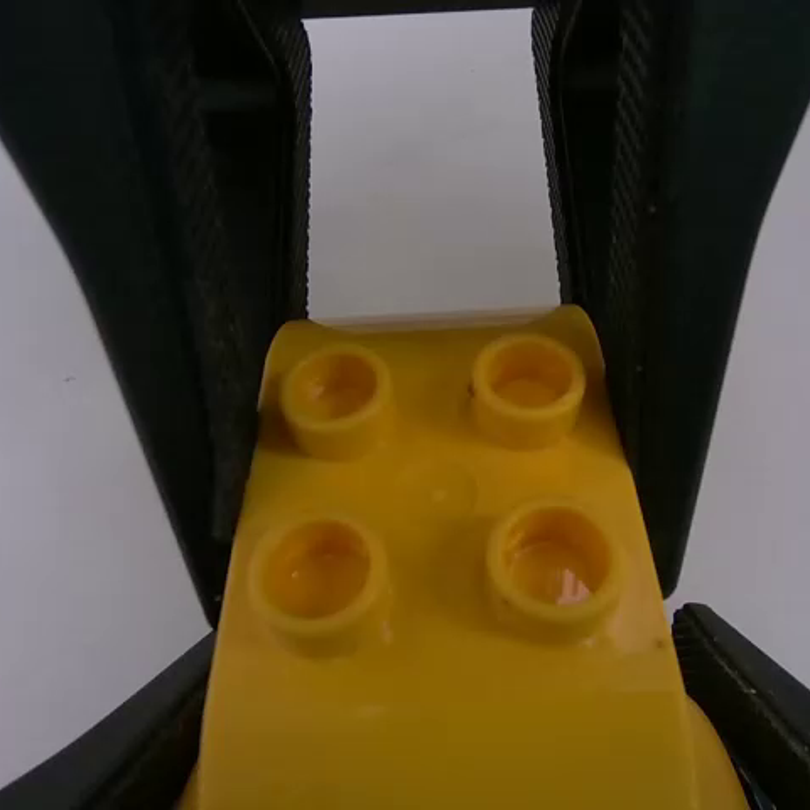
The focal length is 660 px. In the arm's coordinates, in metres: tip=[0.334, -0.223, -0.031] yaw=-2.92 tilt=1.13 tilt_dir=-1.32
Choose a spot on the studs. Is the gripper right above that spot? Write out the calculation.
Studs: at (527, 388)
Where the gripper would land: (465, 650)
Error right in the image: about 0.010 m
Error up in the image: about 0.006 m
Image right, in the arm's axes = (cos(yaw), sin(yaw)) = (cos(-2.92), sin(-2.92)) = (-0.976, -0.220)
Image up, in the arm's axes = (-sin(yaw), cos(yaw)) = (0.220, -0.976)
Move = error right * image right + error up * image up = 0.010 * (-0.976, -0.220) + 0.006 * (0.220, -0.976) = (-0.008, -0.008) m
Goal = tip + move = (0.334, -0.223) + (-0.008, -0.008) = (0.326, -0.231) m
Distance to move = sqrt((-0.008)^2 + (-0.008)^2) = 0.011 m
Lined up (within 0.02 m)? 0.011 < 0.02, so yes
